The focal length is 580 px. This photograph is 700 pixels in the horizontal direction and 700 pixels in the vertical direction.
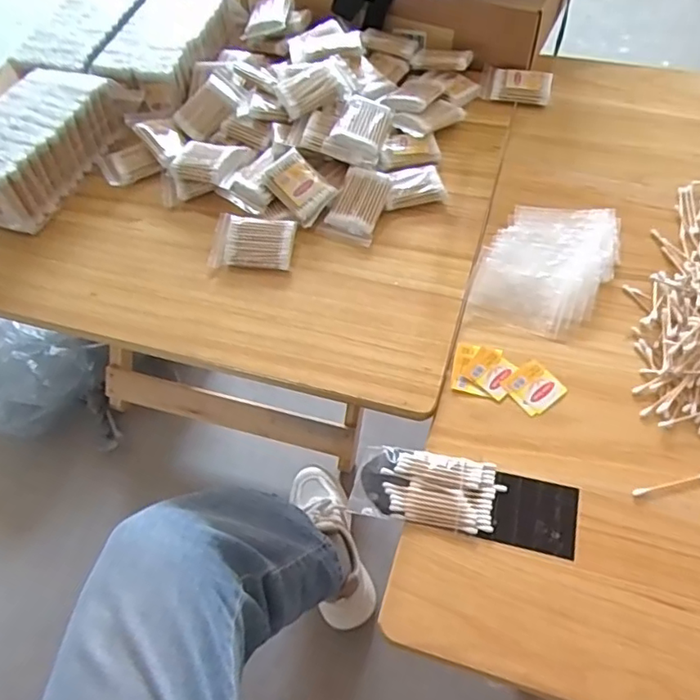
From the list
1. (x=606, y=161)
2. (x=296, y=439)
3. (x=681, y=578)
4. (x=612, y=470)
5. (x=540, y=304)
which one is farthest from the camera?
(x=296, y=439)

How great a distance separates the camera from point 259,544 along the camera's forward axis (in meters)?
0.615

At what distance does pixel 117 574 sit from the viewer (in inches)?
18.65

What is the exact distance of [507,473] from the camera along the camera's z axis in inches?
19.72

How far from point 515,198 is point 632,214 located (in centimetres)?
12.9

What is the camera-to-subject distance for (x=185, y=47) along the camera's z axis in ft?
2.491

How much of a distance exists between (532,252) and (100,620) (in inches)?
20.53

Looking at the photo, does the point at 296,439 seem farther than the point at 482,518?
Yes

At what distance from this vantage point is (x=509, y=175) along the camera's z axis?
689mm

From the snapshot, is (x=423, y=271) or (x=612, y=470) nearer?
(x=612, y=470)

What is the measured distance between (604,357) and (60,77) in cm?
74.0

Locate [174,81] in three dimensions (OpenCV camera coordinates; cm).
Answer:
(-22.5, -34.5, 74.4)

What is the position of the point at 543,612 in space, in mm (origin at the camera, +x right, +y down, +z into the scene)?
(148, 201, 443)

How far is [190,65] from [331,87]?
21.5 centimetres

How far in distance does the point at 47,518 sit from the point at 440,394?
2.859ft

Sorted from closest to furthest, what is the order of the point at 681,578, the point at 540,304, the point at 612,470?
the point at 681,578 → the point at 612,470 → the point at 540,304

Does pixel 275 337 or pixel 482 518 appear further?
pixel 275 337

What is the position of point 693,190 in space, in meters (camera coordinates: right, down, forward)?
(0.389, -0.180, 0.656)

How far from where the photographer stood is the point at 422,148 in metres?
0.708

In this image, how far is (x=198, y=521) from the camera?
553 millimetres

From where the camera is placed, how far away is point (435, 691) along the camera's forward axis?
2.868ft

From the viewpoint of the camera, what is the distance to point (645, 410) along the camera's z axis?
522 millimetres

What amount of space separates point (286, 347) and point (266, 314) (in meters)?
0.046
